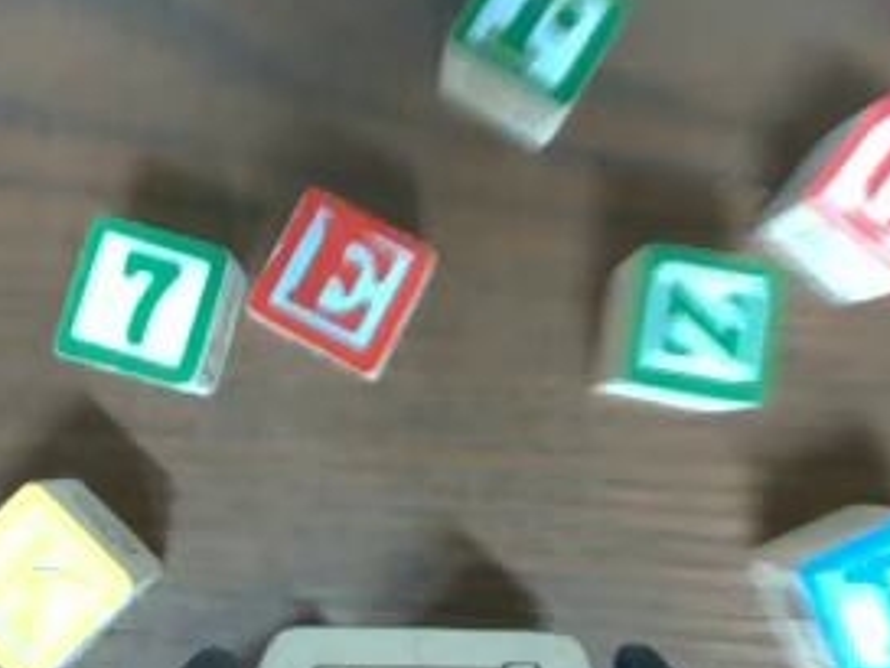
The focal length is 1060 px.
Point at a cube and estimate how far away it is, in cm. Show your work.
Pixel: (533, 37)
Edges: (471, 2), (591, 75)
Span in the image = √((591 − 471)² + (75 − 2)²) = 140 px
Physical span ≈ 3.0 cm
Distance from the camera = focal length × physical span ÷ span in the image = 1060 × 3.0 ÷ 140 = 22.7 cm
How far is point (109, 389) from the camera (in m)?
0.244
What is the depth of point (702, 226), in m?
0.251
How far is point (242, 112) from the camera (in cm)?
25.1
